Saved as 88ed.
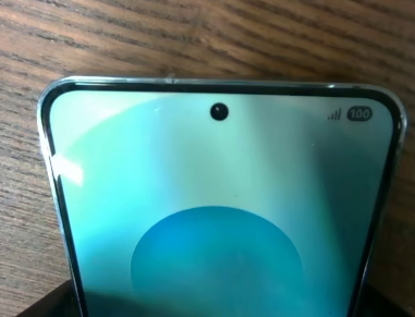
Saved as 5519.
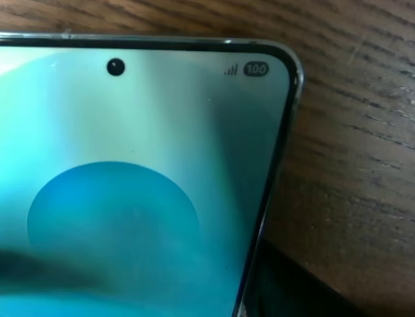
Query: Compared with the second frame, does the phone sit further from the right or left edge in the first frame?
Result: left
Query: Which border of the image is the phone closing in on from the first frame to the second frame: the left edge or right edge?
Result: left edge
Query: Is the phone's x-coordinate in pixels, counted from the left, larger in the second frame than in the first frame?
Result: no
